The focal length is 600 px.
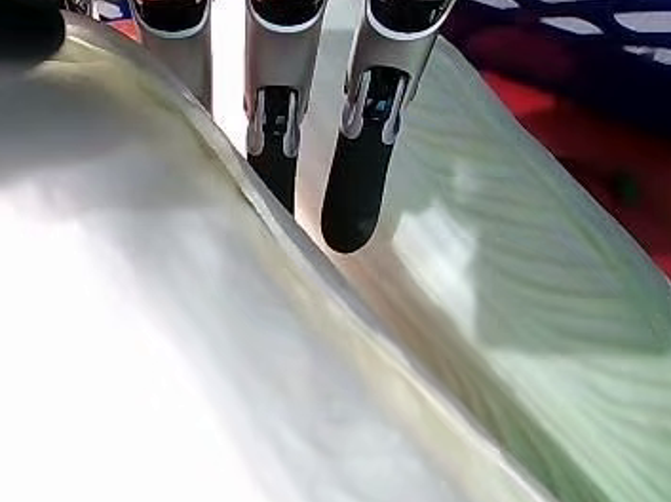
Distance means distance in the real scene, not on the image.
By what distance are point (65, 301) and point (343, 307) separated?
0.129 feet

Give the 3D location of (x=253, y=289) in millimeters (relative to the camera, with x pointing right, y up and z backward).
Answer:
(-12, -6, -84)

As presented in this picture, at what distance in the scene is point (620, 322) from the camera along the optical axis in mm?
171

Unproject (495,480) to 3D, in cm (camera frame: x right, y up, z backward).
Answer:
(2.4, -3.6, -9.7)

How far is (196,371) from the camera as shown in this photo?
0.259ft

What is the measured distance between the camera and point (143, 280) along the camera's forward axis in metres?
0.08

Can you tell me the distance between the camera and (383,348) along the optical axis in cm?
9.1

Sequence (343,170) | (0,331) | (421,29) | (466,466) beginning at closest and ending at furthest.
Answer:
(0,331)
(466,466)
(421,29)
(343,170)

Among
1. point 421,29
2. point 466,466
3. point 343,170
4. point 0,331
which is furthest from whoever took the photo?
point 343,170

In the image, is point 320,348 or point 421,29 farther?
point 421,29

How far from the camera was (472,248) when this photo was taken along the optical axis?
17.7 centimetres

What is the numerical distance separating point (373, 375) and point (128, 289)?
37mm

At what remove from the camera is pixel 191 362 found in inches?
3.09

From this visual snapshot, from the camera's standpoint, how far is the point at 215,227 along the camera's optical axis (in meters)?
0.08

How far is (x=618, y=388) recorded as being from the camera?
164 mm

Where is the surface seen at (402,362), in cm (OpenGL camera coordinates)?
(1.0, -1.7, -9.5)

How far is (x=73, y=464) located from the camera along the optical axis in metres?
0.08

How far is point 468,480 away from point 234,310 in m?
0.04

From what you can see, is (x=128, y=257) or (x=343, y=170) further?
(x=343, y=170)

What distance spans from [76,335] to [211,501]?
2.9 centimetres

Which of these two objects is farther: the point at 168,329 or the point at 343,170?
the point at 343,170

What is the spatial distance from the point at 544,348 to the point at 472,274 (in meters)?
0.03
